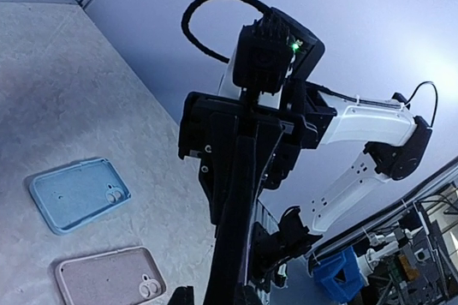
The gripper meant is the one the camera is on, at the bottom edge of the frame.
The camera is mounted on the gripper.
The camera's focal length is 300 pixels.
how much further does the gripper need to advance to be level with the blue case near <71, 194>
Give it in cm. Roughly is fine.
23
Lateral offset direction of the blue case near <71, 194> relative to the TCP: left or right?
left
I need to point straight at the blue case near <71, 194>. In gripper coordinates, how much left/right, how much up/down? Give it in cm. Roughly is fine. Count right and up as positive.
[-18, -12]
